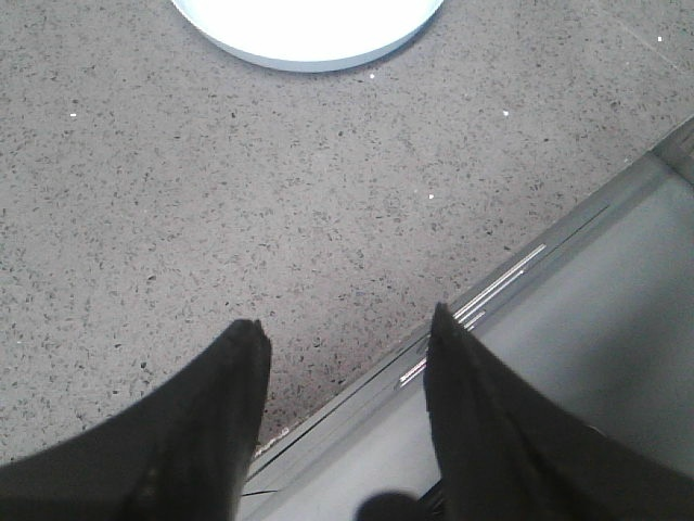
Question: what's the real distance the spot at (190, 245) to the spot at (2, 167)
Answer in centimetres.
Answer: around 11.4 cm

Question: Can you tell how much farther the camera is from the spot at (589, 185) than from the spot at (95, 429)? Answer in centimetres.
Answer: around 21.5 cm

Question: Estimate how far from the lens the spot at (262, 162) is. Answer in centimetres.
Answer: around 29.1 cm

